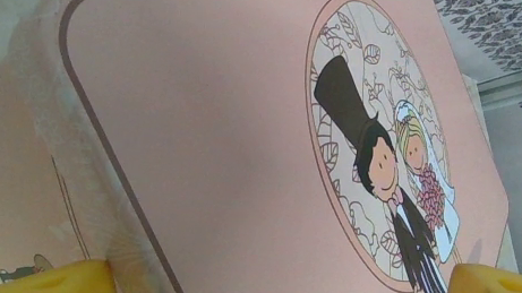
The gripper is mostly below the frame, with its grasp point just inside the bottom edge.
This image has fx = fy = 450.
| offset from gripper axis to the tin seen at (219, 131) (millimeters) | 15 to the left; 25 up |
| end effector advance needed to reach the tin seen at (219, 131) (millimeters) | 23 |
